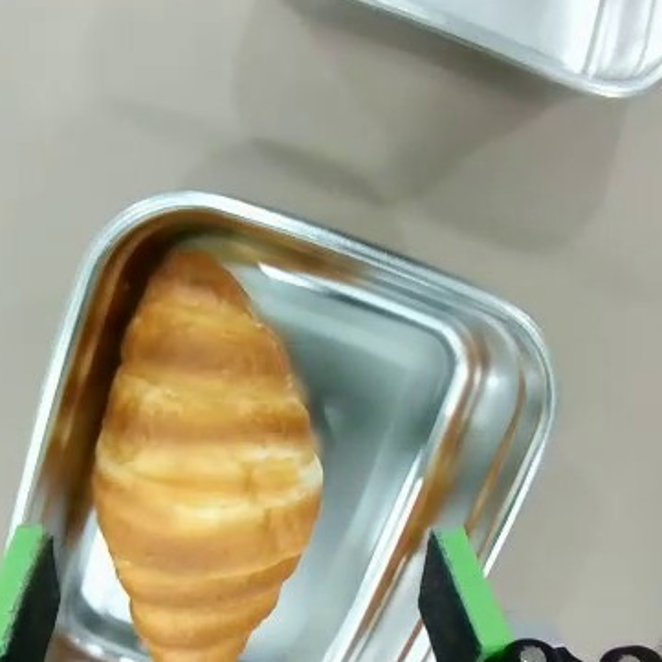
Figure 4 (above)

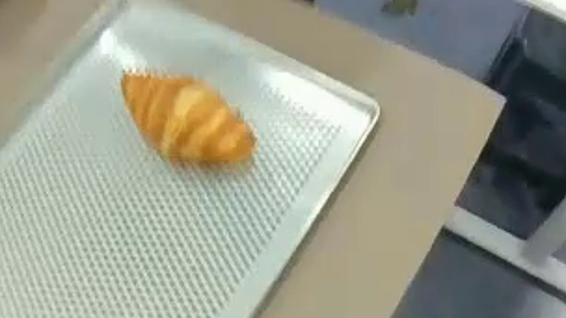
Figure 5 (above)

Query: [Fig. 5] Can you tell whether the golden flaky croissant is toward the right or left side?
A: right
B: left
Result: B
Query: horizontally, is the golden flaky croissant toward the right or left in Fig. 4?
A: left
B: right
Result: A
